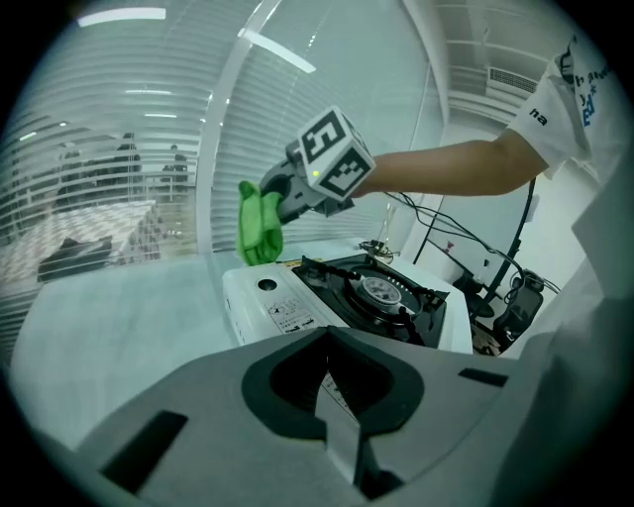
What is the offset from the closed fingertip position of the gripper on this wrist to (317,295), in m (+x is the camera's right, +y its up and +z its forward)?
(-0.013, 0.000, 0.071)

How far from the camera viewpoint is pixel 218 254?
1.094 feet

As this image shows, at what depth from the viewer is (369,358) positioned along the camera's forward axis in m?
0.062

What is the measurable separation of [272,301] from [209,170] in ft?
1.010

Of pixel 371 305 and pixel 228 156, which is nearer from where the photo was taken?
pixel 371 305

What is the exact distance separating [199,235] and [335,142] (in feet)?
1.136

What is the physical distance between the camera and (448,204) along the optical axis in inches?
49.11

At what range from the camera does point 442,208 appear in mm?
1360

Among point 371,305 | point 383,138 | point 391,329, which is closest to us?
point 391,329

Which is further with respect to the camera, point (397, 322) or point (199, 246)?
point (199, 246)

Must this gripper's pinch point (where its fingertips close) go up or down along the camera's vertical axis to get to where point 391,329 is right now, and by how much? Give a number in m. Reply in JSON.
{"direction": "down", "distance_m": 0.038}

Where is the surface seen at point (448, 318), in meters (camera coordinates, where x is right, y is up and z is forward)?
(0.334, -0.173, 0.304)

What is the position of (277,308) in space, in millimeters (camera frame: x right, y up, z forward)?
(-44, -57, 145)

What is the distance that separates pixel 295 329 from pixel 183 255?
1.137 ft

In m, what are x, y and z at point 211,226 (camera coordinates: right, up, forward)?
(-0.276, 0.067, 0.325)

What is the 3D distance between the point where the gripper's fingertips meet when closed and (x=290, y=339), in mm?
37

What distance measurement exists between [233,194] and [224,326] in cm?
30.6

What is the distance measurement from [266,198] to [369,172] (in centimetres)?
14.3

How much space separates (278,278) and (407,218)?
1889mm

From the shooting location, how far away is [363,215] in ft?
2.556

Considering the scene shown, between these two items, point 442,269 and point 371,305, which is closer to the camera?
point 371,305

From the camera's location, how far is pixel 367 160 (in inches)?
5.73

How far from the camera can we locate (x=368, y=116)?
474 millimetres

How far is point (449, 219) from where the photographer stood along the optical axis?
120.9 centimetres

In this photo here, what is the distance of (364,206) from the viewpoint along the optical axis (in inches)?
29.42

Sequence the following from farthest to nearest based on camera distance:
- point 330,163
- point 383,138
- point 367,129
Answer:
point 383,138 → point 367,129 → point 330,163

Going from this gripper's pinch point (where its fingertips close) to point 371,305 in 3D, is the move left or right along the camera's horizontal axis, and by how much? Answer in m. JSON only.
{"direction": "right", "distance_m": 0.056}
